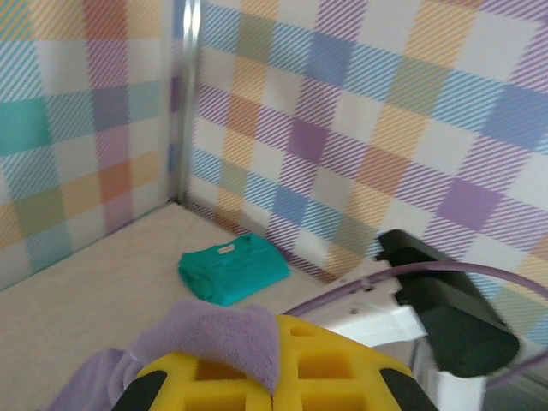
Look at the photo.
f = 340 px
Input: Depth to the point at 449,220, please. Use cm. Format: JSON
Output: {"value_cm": 67.0}
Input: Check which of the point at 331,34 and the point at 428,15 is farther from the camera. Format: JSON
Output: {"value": "point at 331,34"}
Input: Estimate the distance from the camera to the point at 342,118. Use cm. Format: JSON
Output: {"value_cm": 69.8}
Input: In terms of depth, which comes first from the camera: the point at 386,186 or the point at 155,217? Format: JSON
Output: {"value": "point at 386,186"}
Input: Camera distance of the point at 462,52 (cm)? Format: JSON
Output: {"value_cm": 55.1}
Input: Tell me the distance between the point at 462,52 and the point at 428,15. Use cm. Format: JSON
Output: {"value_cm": 8.4}
